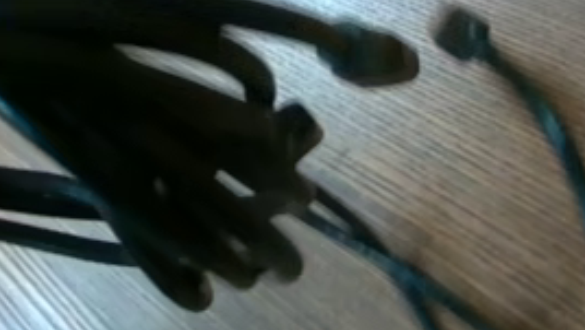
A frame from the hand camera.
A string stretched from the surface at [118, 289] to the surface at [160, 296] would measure 0.025 m.
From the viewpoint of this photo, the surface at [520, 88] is 0.258 m away.
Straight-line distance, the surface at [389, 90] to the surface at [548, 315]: 0.097 m.
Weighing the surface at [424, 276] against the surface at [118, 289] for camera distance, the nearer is the surface at [424, 276].
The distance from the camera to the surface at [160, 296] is 0.322 m.
